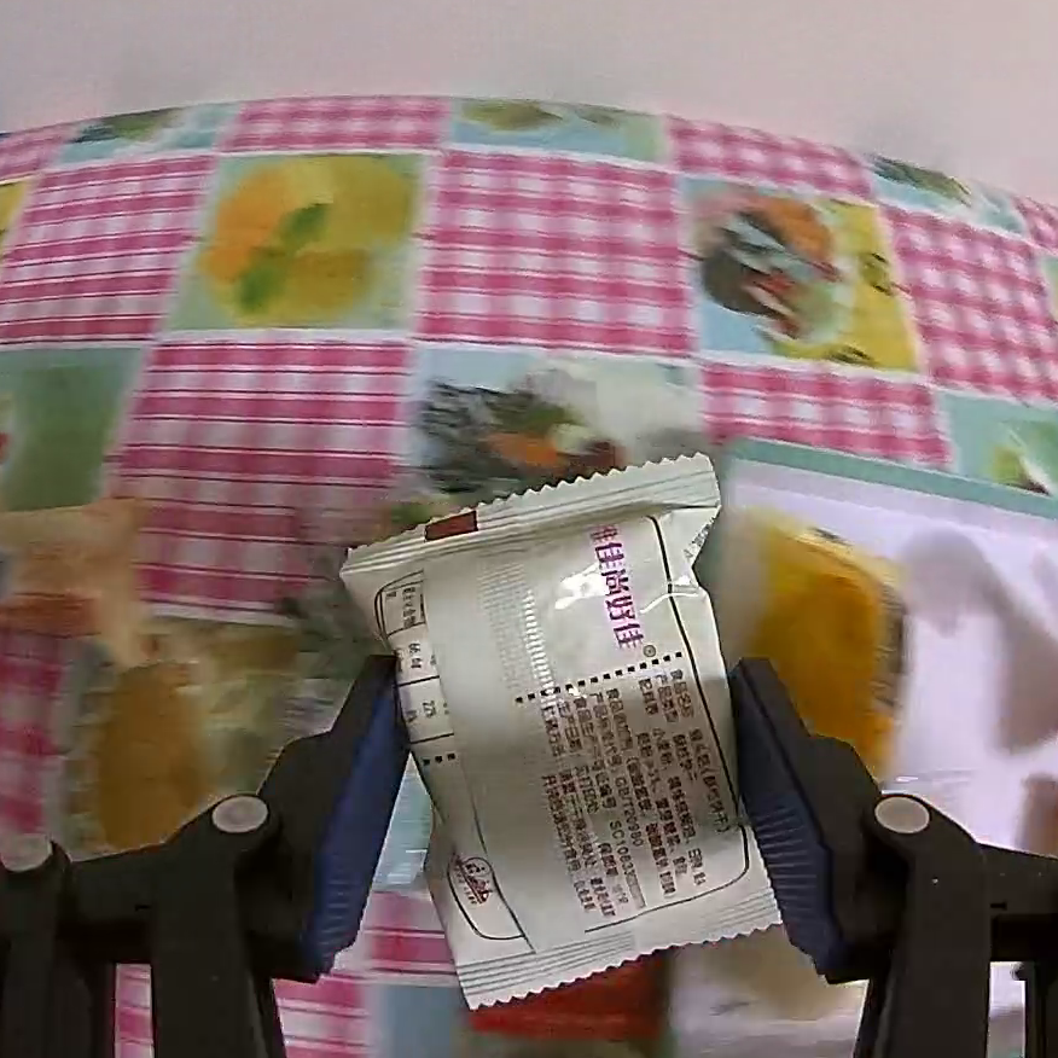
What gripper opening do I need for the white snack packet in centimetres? 4.8 cm
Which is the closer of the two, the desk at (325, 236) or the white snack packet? the white snack packet
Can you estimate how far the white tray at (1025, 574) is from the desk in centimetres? 36.7 cm
